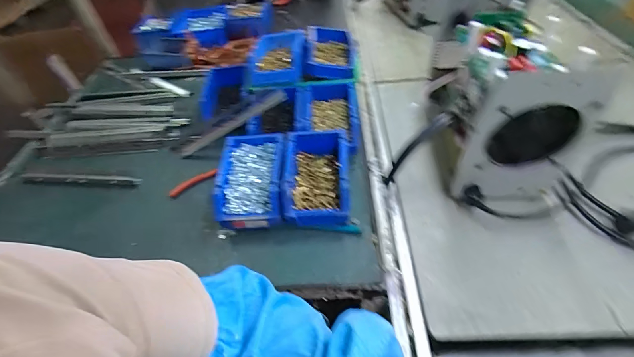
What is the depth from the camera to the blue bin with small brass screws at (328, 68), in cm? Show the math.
Edges: (328, 27), (328, 79)
Actual size parallel to the image plane ~ 11.7 cm
Size in the image = 79 - 27 = 52 px
Focal length ~ 320 px
Distance = focal length * actual size / size in the image = 320 * 11.7 / 52 = 72.0 cm
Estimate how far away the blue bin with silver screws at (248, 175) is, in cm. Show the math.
Edges: (248, 135), (248, 229)
Actual size parallel to the image plane ~ 15.9 cm
Size in the image = 229 - 135 = 94 px
Distance = focal length * actual size / size in the image = 320 * 15.9 / 94 = 54.1 cm
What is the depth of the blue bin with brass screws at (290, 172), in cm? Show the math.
Edges: (315, 131), (315, 226)
Actual size parallel to the image plane ~ 15.9 cm
Size in the image = 226 - 131 = 95 px
Distance = focal length * actual size / size in the image = 320 * 15.9 / 95 = 53.6 cm
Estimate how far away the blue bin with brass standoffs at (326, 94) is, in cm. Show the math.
Edges: (350, 81), (350, 154)
Actual size parallel to the image plane ~ 14.5 cm
Size in the image = 154 - 81 = 73 px
Distance = focal length * actual size / size in the image = 320 * 14.5 / 73 = 63.6 cm
